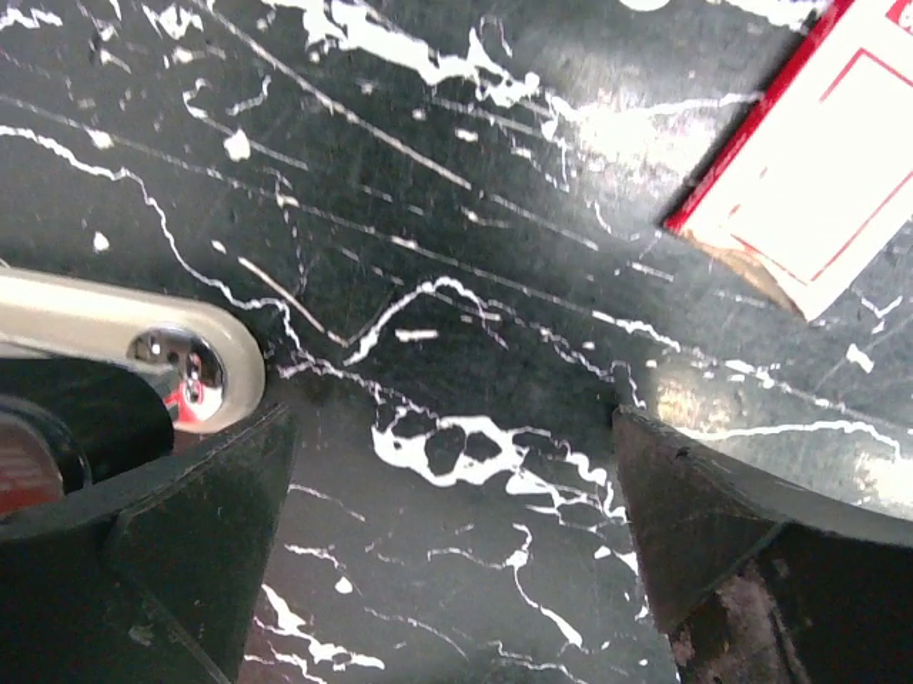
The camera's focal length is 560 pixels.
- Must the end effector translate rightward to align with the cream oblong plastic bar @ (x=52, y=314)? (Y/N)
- N
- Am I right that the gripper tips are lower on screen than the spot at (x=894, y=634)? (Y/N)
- N.
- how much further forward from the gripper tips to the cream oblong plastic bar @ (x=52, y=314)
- Roughly 0.023 m ahead of the tips.
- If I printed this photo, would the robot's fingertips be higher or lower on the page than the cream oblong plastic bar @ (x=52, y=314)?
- The robot's fingertips are lower in the photo.
